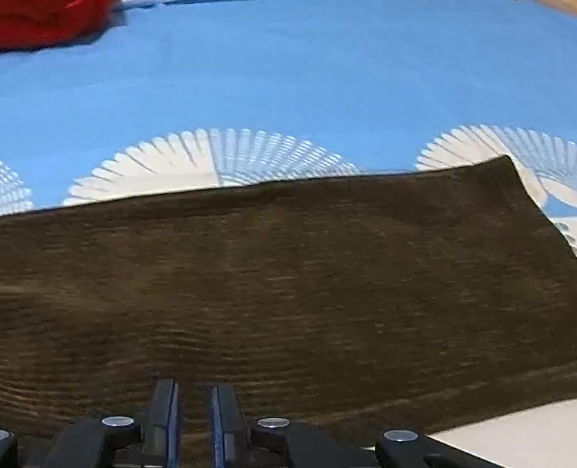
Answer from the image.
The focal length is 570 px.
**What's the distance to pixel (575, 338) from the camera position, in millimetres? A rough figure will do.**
357 millimeters.

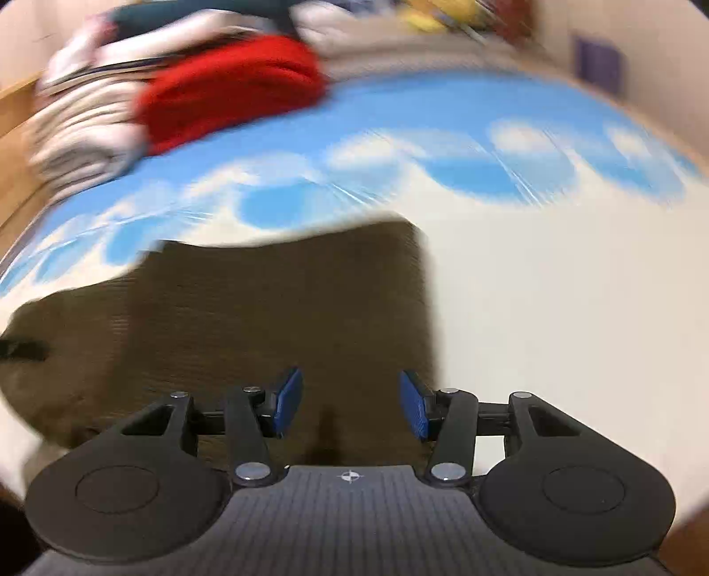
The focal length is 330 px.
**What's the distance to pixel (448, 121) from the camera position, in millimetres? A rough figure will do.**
608 millimeters.

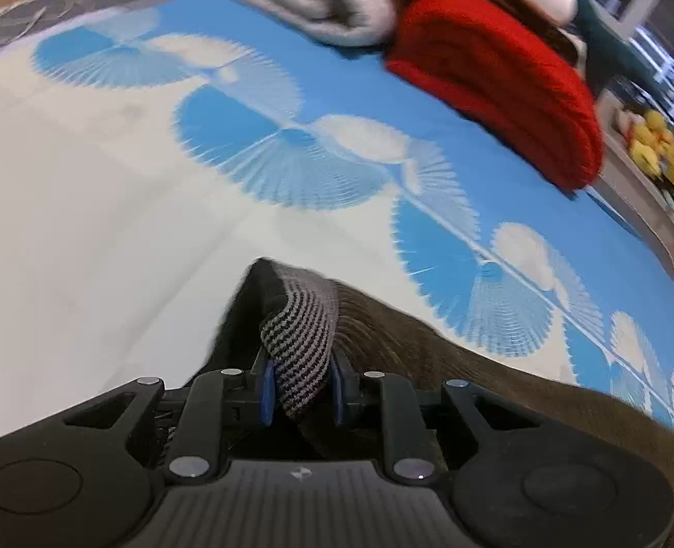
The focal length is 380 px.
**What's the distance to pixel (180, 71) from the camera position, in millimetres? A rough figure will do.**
433 millimeters.

